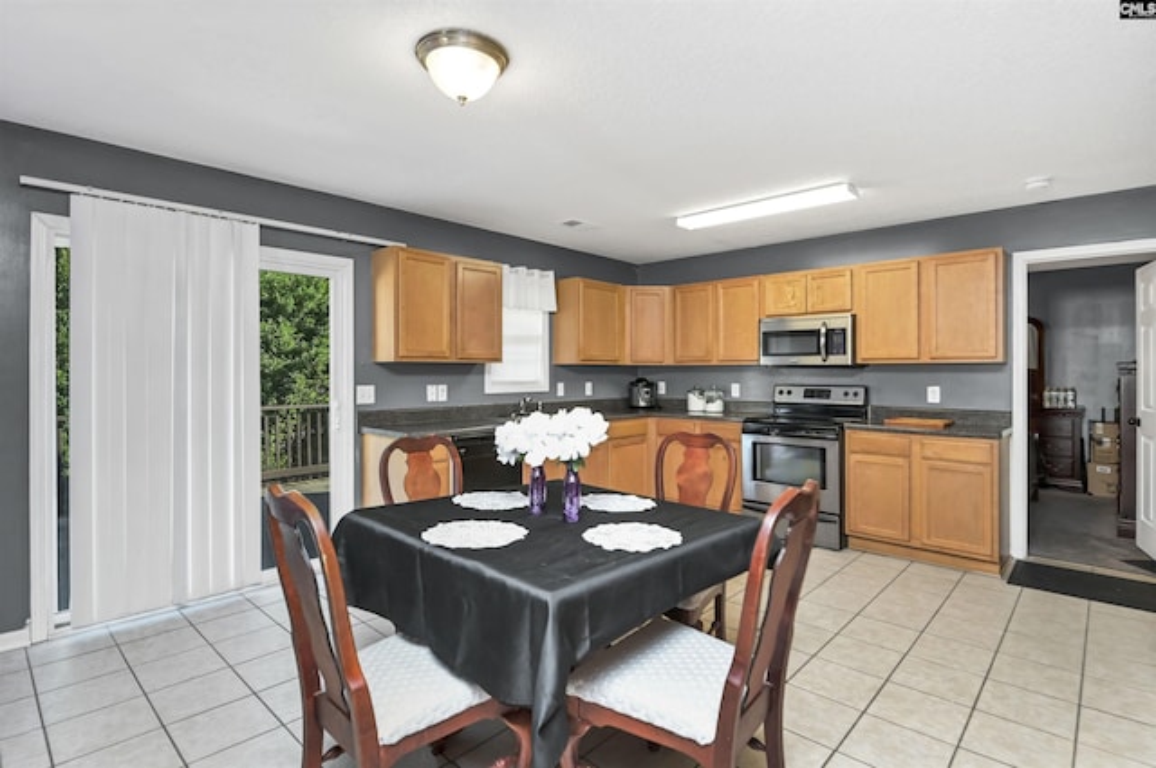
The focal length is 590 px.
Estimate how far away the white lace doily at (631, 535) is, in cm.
189.0
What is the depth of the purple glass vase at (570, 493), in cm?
212.7
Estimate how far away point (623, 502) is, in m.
2.402
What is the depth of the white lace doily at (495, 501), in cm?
243.2
